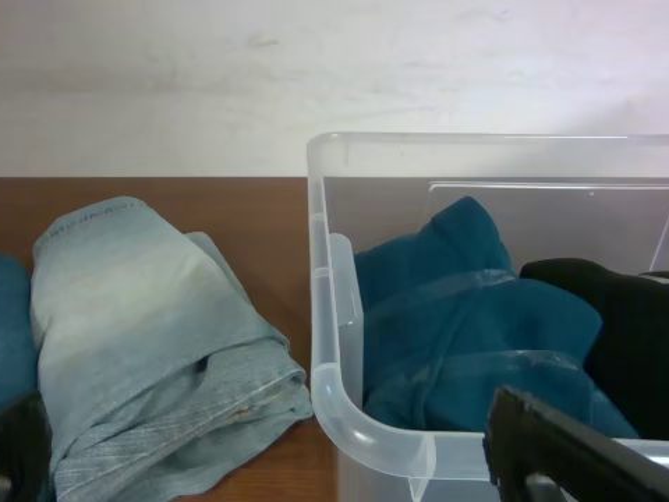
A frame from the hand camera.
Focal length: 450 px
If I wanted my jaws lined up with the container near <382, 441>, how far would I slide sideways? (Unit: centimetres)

right by 3.6 cm

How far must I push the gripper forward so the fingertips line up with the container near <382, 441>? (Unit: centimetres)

3.2 cm

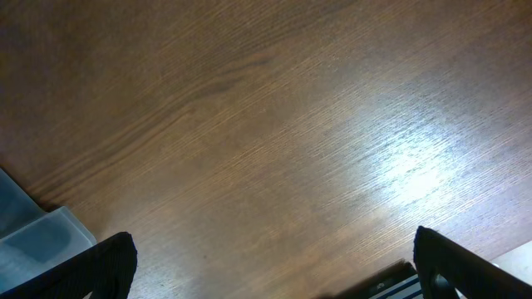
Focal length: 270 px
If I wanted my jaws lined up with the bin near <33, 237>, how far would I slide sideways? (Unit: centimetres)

left by 24.5 cm

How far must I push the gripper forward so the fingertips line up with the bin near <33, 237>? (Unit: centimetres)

14.5 cm

